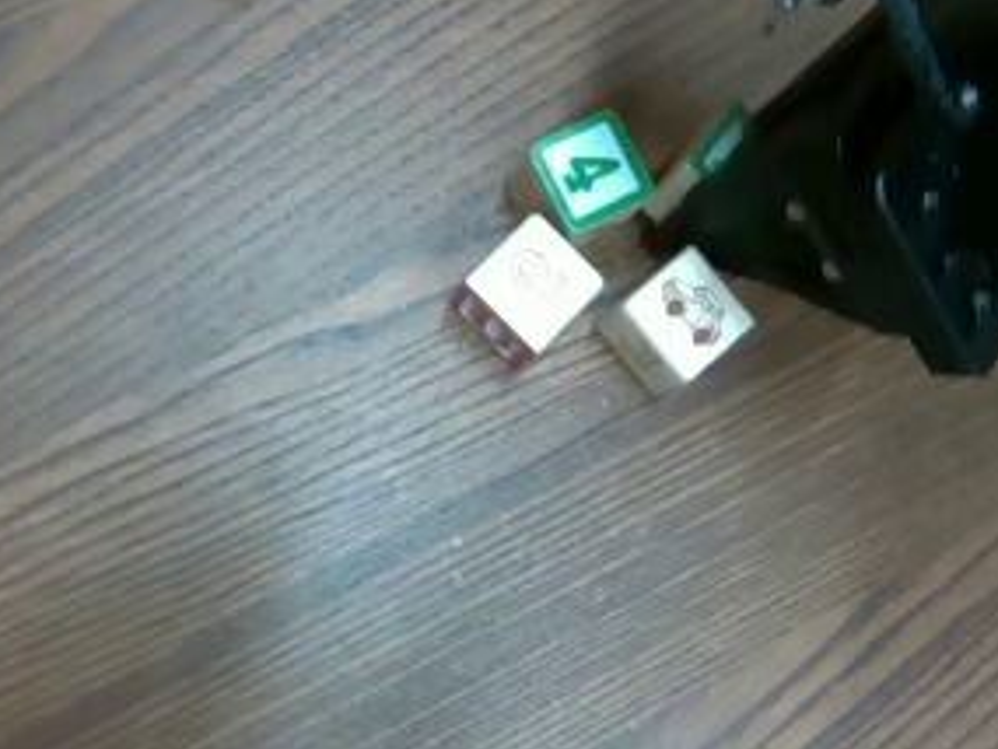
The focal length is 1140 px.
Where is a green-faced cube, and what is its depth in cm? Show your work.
Location: (590, 166)
Edge pixels: (569, 127), (614, 218)
Size in the image = sqrt((614 - 569)**2 + (218 - 127)**2) = 102 px
Real size ~ 3.0 cm
Depth = focal length * real size / size in the image = 1140 * 3.0 / 102 = 33.5 cm
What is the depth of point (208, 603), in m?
0.343
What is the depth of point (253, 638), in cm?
34.4
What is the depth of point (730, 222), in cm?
32.5
